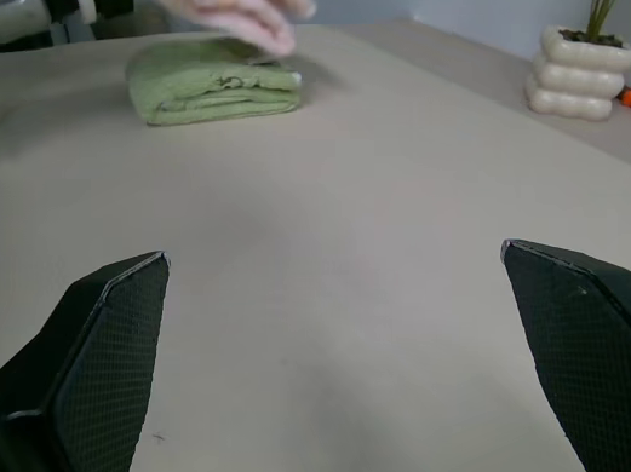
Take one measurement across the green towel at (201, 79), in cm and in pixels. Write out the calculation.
True span ≈ 15.8 cm
Edges: (129, 88), (288, 70)
Span in pixels = sqrt((288 - 129)^2 + (88 - 70)^2) = 160 px
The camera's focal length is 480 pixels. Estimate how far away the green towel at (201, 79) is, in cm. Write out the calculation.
Depth = focal length * true span / span in pixels = 480 * 15.8 / 160 = 47.4 cm
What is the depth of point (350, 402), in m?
0.221
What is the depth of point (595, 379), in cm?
7.1
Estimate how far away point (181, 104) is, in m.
0.452
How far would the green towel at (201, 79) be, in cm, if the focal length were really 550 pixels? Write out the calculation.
Depth = focal length * true span / span in pixels = 550 * 15.8 / 160 = 54.3 cm
